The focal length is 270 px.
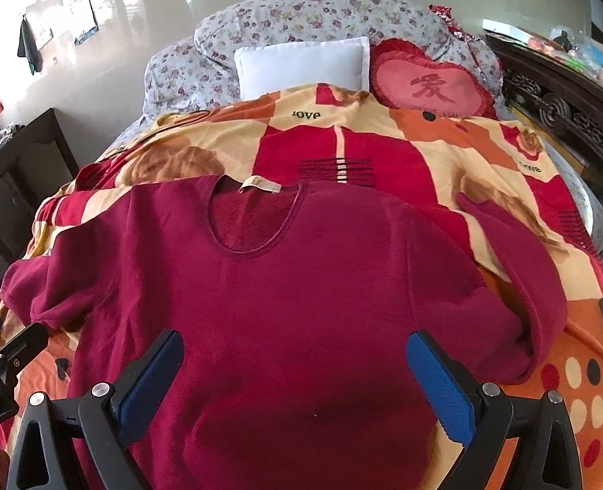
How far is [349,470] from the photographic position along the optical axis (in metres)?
0.126

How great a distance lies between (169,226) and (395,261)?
232 mm

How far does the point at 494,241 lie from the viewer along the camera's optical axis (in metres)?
0.228

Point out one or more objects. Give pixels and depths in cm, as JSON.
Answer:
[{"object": "red sweater", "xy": [272, 278], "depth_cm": 22.6}]

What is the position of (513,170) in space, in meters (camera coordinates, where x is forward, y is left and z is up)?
(0.369, -0.397, 0.144)

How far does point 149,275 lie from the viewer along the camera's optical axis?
240 millimetres

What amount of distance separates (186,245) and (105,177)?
1.081 feet

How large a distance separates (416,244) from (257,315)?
14.6 cm

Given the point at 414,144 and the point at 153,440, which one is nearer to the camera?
the point at 153,440

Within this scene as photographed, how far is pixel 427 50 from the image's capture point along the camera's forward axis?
652 mm

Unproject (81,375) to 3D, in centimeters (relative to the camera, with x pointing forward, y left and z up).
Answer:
(17.8, 22.4, -13.2)

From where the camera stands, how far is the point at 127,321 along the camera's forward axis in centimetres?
21.1

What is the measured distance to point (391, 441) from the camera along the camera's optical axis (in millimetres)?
136

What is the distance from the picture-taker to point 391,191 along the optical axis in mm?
338

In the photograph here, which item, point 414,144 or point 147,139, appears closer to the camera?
point 414,144

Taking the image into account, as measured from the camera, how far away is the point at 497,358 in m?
0.161

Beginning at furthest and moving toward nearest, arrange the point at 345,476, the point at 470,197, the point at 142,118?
the point at 142,118, the point at 470,197, the point at 345,476

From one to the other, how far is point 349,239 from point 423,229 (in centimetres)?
6.9
